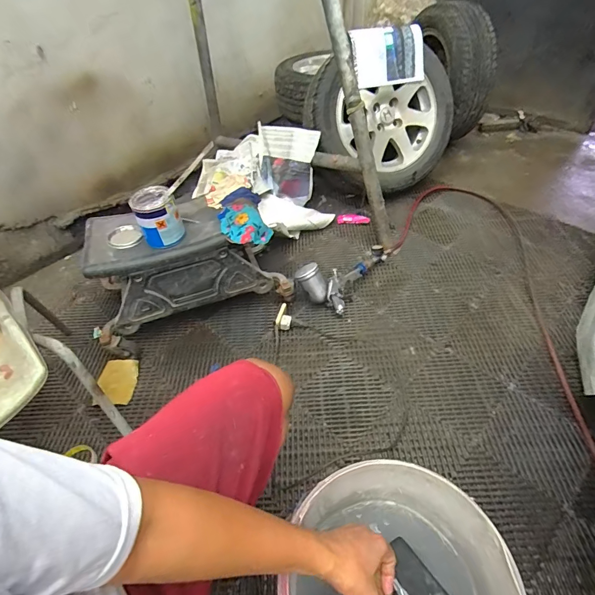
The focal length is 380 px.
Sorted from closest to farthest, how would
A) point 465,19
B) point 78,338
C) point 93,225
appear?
1. point 93,225
2. point 78,338
3. point 465,19

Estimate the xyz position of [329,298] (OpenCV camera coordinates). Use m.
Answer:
(0.095, 0.002, 1.136)

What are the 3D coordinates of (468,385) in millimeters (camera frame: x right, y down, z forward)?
(446, 229, 986)

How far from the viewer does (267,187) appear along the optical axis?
142.1 cm

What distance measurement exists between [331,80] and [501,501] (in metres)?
1.307

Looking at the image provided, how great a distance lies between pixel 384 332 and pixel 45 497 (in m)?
0.958

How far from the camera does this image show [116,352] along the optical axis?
107.3 centimetres

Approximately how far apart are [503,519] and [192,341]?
896 millimetres

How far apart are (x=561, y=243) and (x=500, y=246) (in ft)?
0.657

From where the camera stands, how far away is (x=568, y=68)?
176.1 cm

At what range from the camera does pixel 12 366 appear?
69.1 centimetres

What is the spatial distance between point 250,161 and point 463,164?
992 mm

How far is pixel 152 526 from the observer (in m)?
0.342

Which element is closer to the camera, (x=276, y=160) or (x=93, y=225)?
(x=93, y=225)

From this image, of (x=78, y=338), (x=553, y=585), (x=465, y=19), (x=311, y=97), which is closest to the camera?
(x=553, y=585)

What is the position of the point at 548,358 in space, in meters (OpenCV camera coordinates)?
(0.675, 0.164, 1.015)

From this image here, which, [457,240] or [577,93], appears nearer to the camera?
[457,240]

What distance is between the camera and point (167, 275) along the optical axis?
1000mm

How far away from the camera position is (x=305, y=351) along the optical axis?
110.3 cm

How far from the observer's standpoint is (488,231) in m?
1.389

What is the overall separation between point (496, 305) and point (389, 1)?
1.539 meters

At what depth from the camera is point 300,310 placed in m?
1.202

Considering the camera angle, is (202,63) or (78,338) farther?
(202,63)
